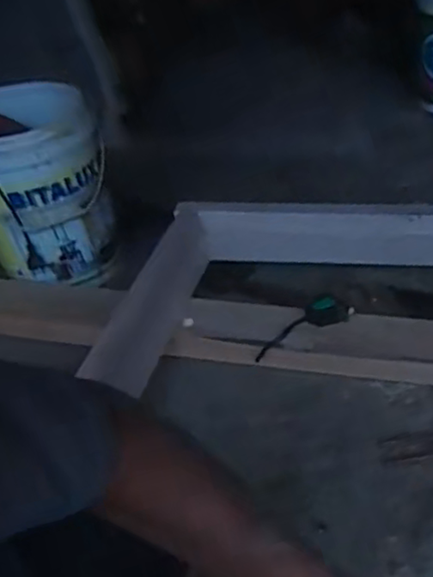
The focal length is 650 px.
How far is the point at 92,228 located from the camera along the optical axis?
1.495 m

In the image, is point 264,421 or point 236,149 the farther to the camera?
point 236,149

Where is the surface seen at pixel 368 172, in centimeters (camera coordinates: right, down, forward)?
(41.4, -31.0, 177.5)

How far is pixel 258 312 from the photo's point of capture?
4.044 feet

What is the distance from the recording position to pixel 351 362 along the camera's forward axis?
114.0cm

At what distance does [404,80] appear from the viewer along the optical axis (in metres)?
2.084

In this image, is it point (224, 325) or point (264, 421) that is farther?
point (224, 325)

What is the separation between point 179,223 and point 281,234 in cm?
20.6

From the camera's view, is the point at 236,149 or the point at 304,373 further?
the point at 236,149

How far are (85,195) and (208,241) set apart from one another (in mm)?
265

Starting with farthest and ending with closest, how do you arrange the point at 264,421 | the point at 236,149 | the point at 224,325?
the point at 236,149 → the point at 224,325 → the point at 264,421

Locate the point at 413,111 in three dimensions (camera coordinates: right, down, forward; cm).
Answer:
(62.4, -55.0, 206.7)

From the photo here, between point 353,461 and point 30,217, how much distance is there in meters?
0.796

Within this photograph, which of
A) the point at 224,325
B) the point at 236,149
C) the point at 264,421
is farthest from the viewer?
the point at 236,149

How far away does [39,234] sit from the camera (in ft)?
4.568

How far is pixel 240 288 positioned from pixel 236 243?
9.7 cm

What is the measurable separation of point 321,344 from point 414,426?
9.15 inches

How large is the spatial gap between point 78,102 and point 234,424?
74.7 centimetres

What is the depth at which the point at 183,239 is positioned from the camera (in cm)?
135.4

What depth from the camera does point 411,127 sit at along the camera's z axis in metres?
2.096

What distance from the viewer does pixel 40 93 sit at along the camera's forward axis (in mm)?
1471

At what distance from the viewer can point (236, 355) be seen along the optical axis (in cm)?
119.5

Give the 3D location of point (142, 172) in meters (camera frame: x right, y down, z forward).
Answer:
(-0.176, -0.283, 1.752)
